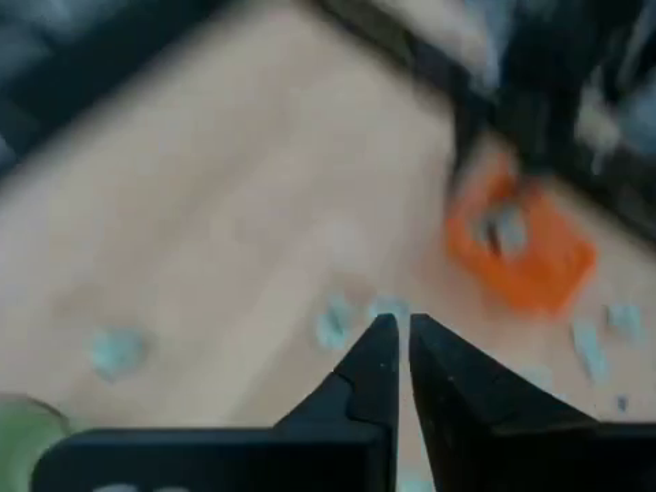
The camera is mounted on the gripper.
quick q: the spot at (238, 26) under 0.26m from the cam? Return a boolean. false
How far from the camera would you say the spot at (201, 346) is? 42cm
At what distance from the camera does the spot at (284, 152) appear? 52cm
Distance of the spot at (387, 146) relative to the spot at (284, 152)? 13cm
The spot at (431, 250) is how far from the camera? 51cm
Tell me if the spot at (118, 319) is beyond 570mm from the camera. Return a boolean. false
